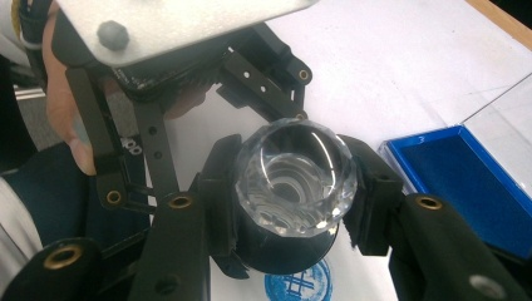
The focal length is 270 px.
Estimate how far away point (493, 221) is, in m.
0.199
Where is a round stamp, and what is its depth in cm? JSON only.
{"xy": [305, 285], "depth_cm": 17.6}
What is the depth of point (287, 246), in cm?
8.5
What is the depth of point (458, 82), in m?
0.313
